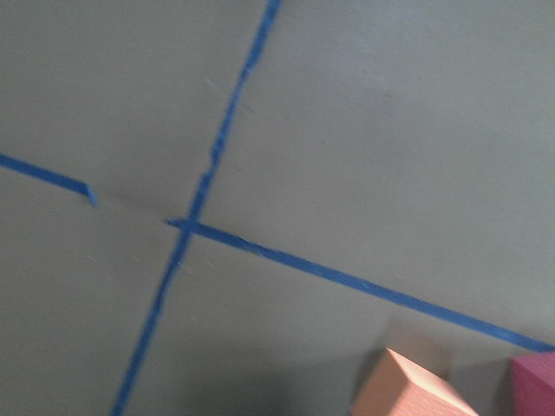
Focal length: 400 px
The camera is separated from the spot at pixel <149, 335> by 33.1 cm.
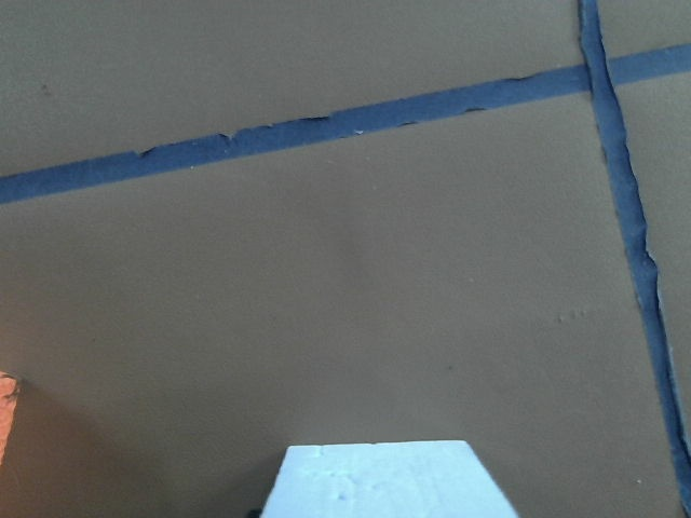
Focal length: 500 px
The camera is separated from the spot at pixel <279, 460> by 17.3 cm.
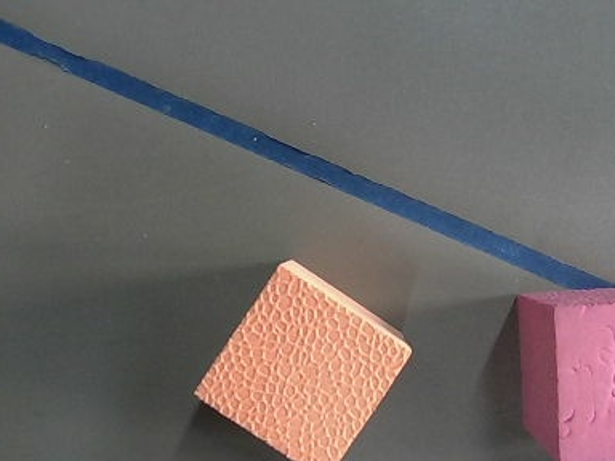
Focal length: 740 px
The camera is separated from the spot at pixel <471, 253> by 33.1 cm.
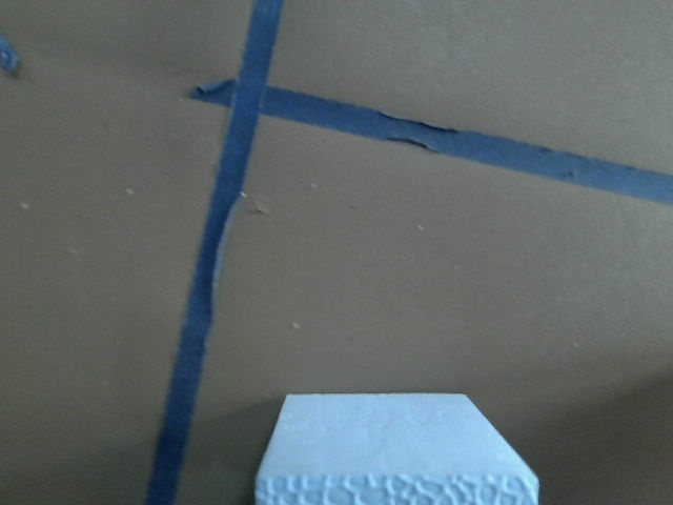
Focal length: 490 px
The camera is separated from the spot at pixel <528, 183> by 16.6 cm.
